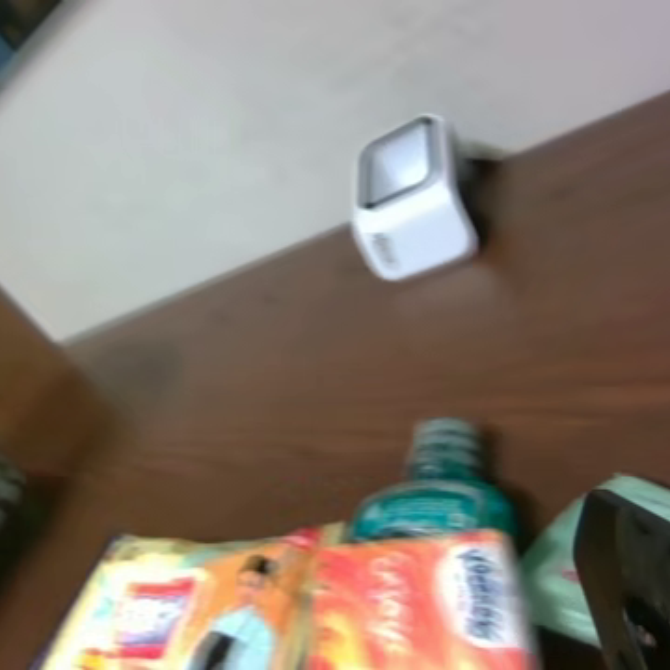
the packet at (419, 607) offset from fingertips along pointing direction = 7.8 centimeters
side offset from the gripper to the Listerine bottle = 8.2 centimeters right
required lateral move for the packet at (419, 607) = right
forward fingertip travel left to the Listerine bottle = 13.9 centimeters
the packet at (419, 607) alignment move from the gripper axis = 5.5 centimeters right, 10.1 centimeters down
